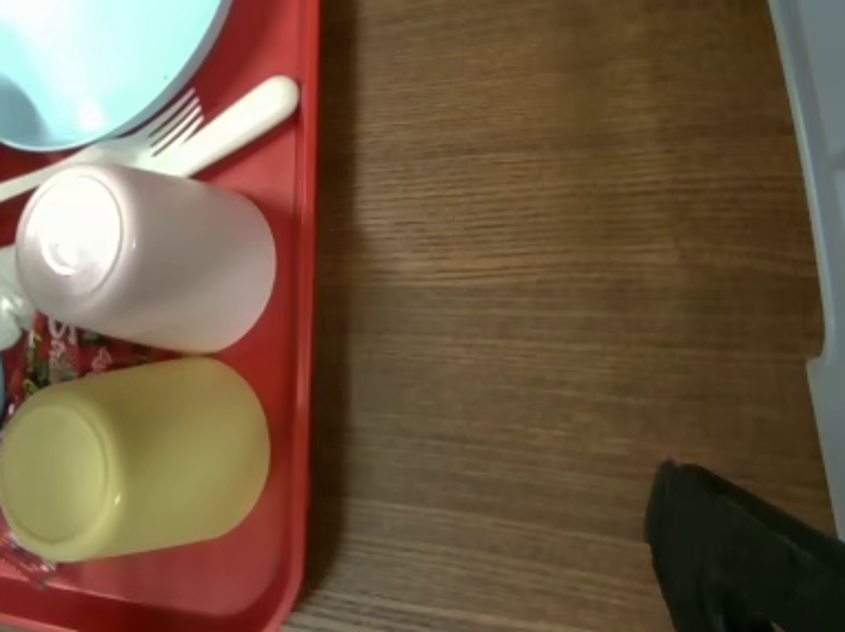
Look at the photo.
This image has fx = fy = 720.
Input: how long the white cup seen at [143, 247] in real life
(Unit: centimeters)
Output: 10.0 cm.
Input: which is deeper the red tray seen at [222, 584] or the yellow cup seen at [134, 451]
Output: Probably the red tray.
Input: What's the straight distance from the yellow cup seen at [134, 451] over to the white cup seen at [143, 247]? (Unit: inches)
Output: They're about 2.6 in apart.
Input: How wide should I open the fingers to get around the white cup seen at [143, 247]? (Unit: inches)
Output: Somewhere near 2.5 in.
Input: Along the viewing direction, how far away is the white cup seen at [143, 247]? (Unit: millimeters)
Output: It's about 237 mm away.
